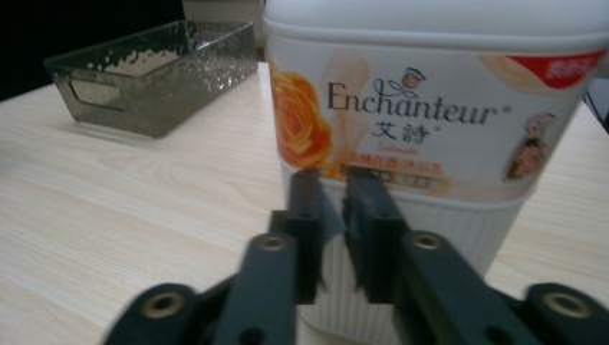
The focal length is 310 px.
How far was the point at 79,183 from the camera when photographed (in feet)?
0.994

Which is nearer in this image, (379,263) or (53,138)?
(379,263)

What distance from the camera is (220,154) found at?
34.0 cm

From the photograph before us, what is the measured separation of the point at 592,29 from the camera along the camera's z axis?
63mm

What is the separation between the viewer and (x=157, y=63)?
50.9 cm

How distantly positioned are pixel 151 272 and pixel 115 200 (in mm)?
100

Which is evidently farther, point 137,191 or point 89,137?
point 89,137

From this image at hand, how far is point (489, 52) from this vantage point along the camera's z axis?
0.224ft

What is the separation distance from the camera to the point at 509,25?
0.214ft

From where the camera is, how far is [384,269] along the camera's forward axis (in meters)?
0.076

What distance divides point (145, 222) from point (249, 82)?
1.023ft

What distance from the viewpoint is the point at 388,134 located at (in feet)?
0.327

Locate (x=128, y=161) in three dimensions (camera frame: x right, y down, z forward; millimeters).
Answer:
(-187, -11, 331)

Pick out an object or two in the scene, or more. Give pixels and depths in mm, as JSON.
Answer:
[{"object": "white lotion pump bottle", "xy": [431, 128], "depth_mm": 98}]

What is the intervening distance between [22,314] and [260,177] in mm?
194

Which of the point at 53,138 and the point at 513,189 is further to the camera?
the point at 53,138

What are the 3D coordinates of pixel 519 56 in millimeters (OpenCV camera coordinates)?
(47, -25, 67)
